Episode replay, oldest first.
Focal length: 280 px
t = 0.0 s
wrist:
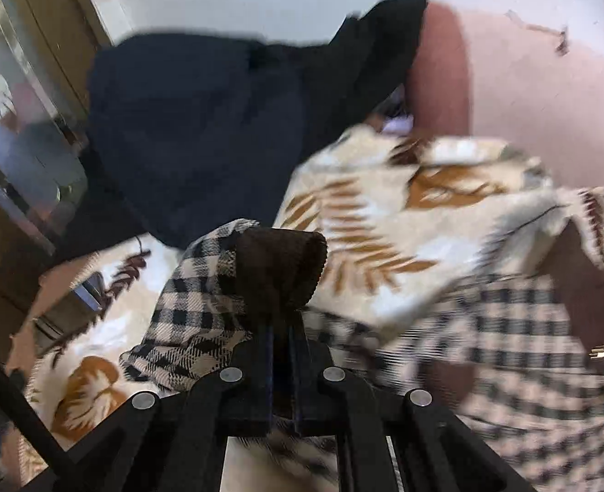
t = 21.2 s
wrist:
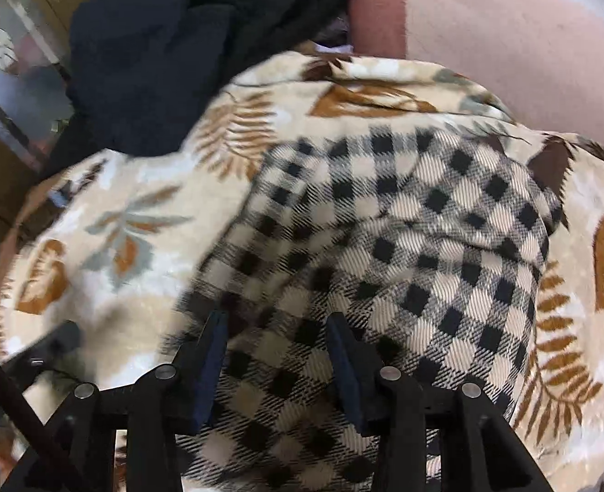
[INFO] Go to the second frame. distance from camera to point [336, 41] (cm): 37
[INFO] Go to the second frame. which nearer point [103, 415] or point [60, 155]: point [103, 415]
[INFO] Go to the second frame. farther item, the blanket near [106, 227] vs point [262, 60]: point [262, 60]
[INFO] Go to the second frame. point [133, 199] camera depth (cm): 29
